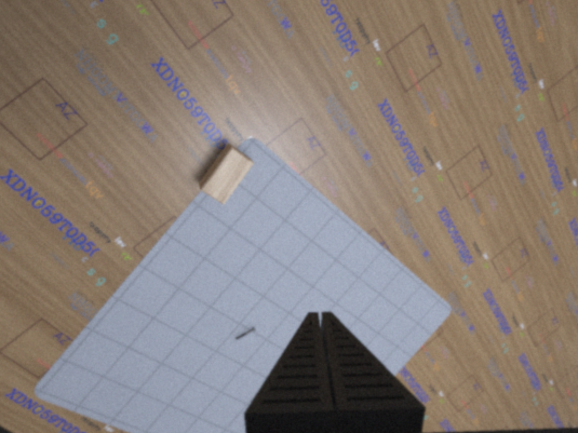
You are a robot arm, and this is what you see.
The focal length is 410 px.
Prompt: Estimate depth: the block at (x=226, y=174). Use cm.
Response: 39.5

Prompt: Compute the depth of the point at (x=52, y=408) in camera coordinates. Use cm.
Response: 45.9

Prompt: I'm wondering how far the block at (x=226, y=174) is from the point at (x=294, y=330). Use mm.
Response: 227

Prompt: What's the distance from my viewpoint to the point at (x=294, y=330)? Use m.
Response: 0.513

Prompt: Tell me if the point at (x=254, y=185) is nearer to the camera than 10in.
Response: no

